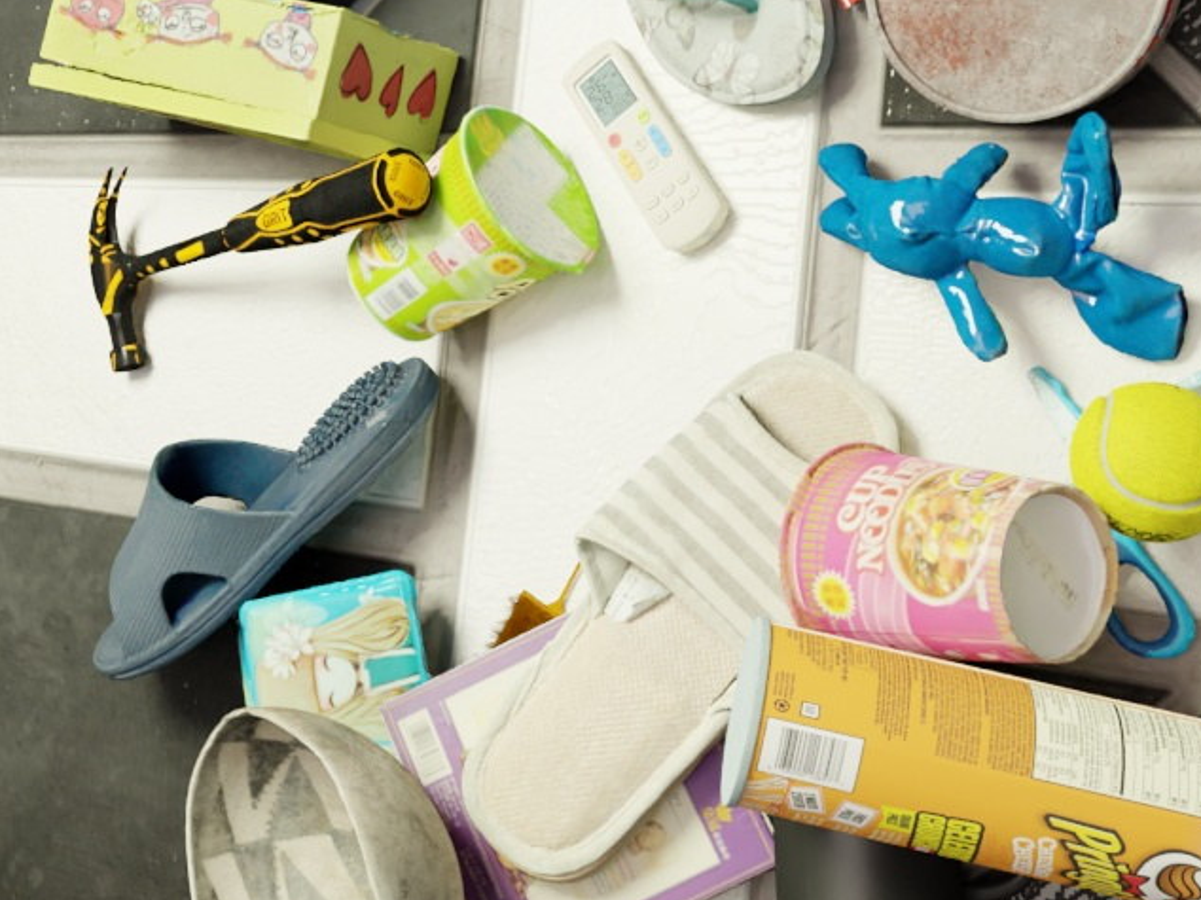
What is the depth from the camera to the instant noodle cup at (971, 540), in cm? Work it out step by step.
Opposite edges: (782, 527), (1114, 593)
Real span across the view ≈ 14.0 cm
Span in the image = sqrt((1114 - 782)^2 + (593 - 527)^2) = 338 px
Focal length ≈ 1740 px
Distance = focal length * real span / span in the image = 1740 * 14.0 / 338 = 72.1 cm
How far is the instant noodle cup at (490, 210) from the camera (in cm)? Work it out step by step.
Opposite edges: (561, 151), (385, 328)
Real span across the view ≈ 13.1 cm
Span in the image = sqrt((561 - 385)^2 + (328 - 151)^2) = 250 px
Distance = focal length * real span / span in the image = 1740 * 13.1 / 250 = 91.2 cm
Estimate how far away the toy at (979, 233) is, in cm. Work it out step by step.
Opposite edges: (819, 154), (1179, 351)
Real span across the view ≈ 18.1 cm
Span in the image = sqrt((1179 - 819)^2 + (351 - 154)^2) = 410 px
Distance = focal length * real span / span in the image = 1740 * 18.1 / 410 = 76.8 cm
